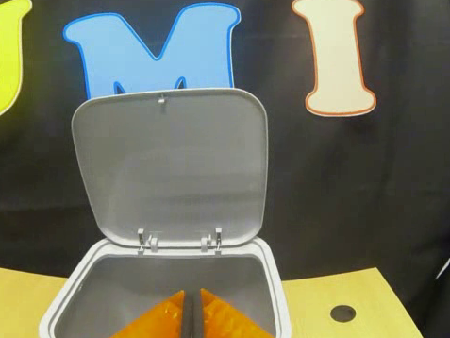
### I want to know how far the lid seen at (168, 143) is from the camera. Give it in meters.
0.286 meters.

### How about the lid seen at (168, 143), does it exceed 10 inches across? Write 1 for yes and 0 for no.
0

